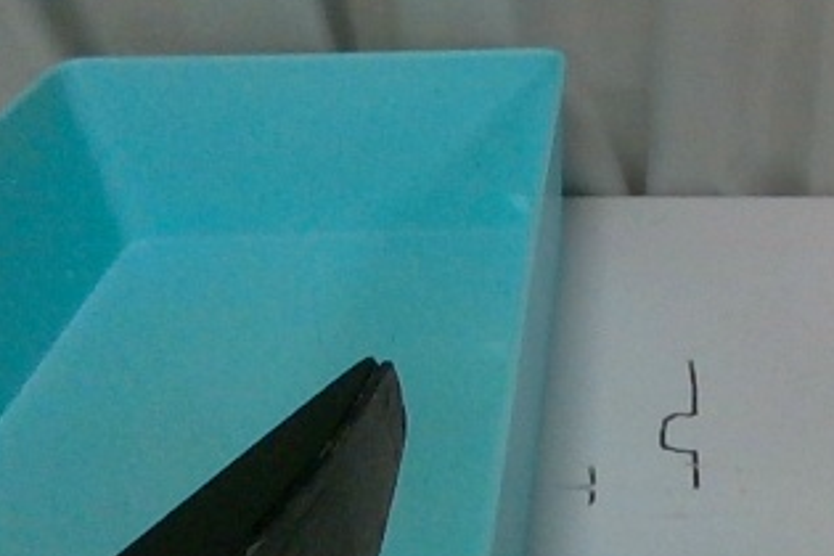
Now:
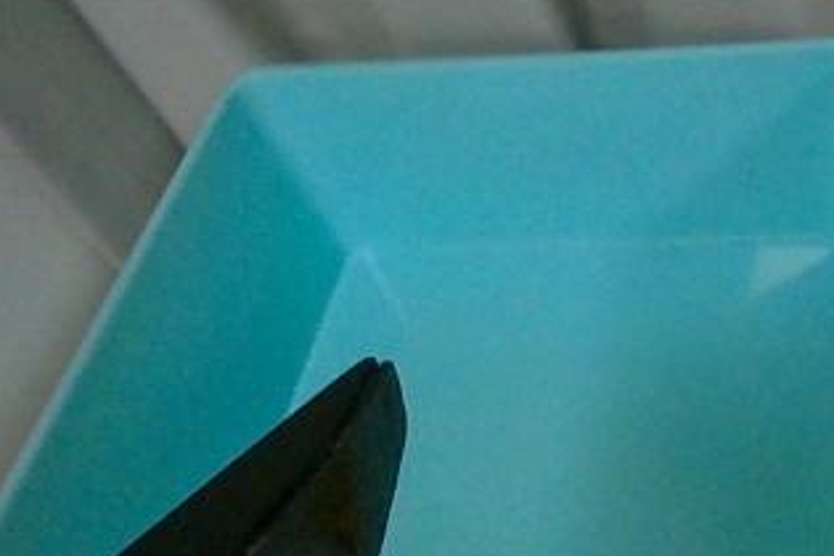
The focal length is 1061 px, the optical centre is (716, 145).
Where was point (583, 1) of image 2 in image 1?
[349, 20]
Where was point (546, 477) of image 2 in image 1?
[280, 381]
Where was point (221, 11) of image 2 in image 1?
[51, 25]
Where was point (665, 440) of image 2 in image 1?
[385, 355]
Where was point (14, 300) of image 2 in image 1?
out of view
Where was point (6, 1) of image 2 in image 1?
out of view
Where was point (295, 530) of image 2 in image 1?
on the gripper
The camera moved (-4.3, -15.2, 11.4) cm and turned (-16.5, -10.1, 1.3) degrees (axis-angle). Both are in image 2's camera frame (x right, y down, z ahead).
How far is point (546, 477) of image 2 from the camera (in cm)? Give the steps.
Match in image 1: (280, 381)
Lens distortion: small
Without the rotation = (280, 381) rotated by (16.5, 10.1, -1.3) degrees = (495, 74)
Shift in y = 74 − 477 = -403 px
Pixels from centre = 74 − 145 = -71 px
Depth = (focal length × move down − pixels from centre × move ahead) ÷ shift = (1061 × (-15.2) − (-71) × 11.4) ÷ (-403) = (-16127.2 − (-809.4)) ÷ (-403) = -15317.8 ÷ (-403) = 38.0 cm
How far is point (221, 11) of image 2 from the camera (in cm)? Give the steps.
Match in image 1: (51, 25)
Lens distortion: small
Without the rotation = (51, 25) rotated by (16.5, 10.1, -1.3) degrees = (246, -265)
Shift in y = -265 − 11 = -276 px
Pixels from centre = -265 − 145 = -410 px
Depth = (focal length × move down − pixels from centre × move ahead) ÷ shift = (1061 × (-15.2) − (-410) × 11.4) ÷ (-276) = (-16127.2 − (-4674)) ÷ (-276) = -11453.2 ÷ (-276) = 41.5 cm
